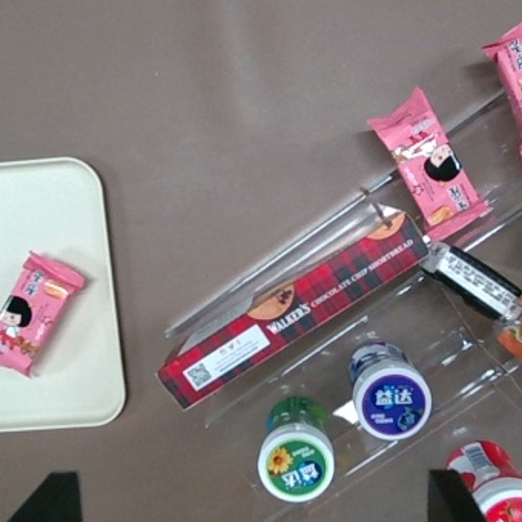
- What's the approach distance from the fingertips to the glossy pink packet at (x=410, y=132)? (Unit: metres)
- About 0.365 m
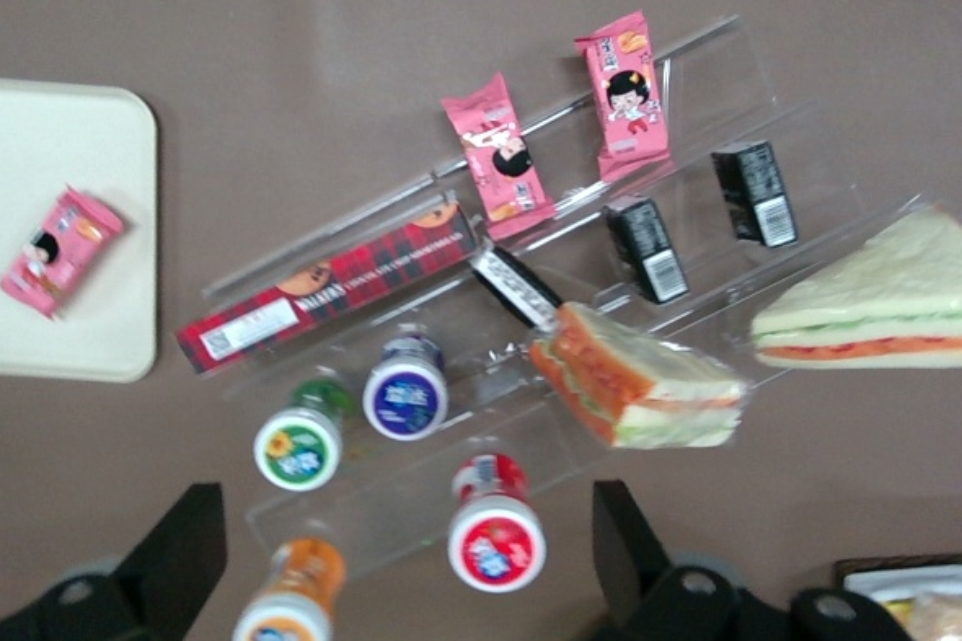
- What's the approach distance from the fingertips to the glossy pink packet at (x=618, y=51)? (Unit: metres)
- About 0.362 m
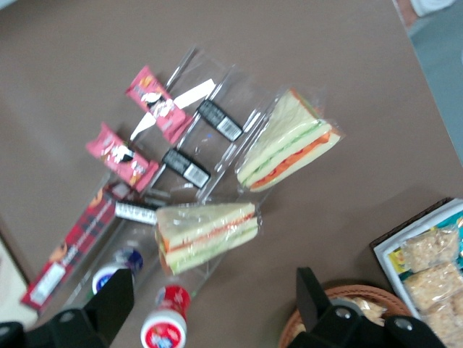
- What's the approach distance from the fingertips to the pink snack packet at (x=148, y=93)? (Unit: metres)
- About 0.331 m
